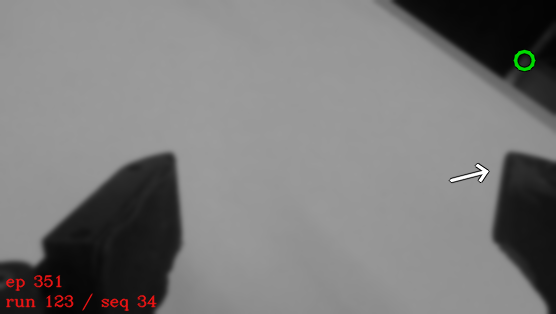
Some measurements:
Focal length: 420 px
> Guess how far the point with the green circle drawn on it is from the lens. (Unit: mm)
1488 millimetres
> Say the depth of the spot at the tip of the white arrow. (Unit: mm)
281 millimetres
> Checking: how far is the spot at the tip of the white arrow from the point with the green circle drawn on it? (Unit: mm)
1479 millimetres
